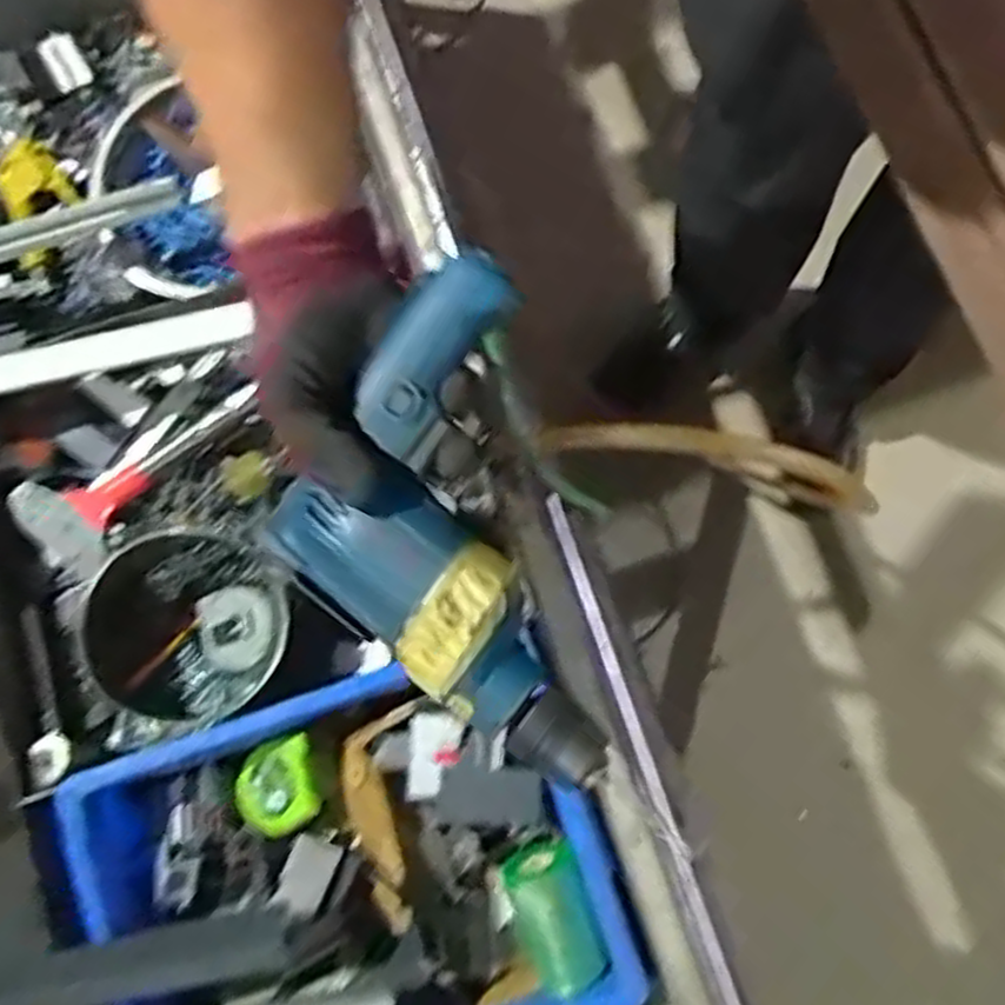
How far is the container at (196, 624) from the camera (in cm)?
70.1
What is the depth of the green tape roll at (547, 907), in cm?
63.6
